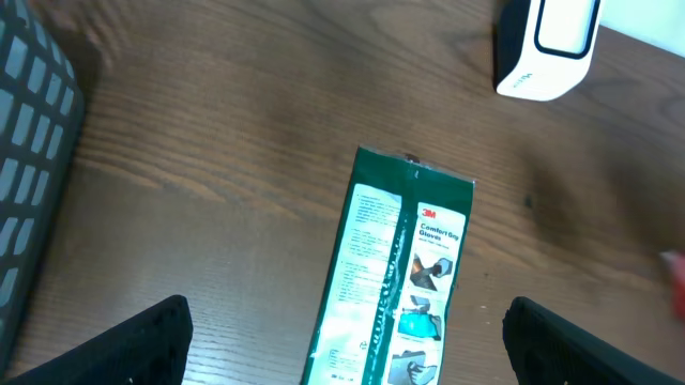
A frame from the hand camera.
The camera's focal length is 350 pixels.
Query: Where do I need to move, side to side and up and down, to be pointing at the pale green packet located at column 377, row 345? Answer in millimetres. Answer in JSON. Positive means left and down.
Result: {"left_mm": -32, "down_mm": 211}
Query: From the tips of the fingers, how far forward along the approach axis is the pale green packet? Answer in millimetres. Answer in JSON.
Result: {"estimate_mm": 167}
